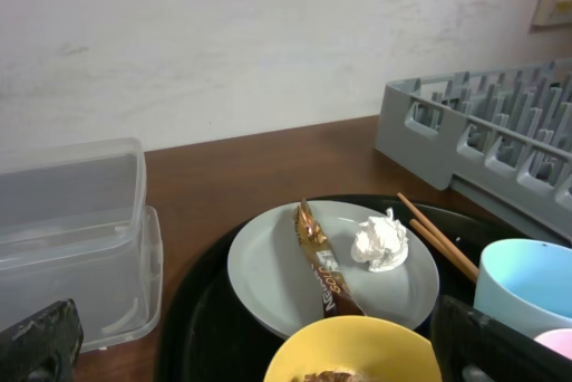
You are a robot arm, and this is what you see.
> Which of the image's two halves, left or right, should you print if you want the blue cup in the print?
right
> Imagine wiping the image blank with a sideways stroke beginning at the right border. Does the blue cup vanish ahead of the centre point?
yes
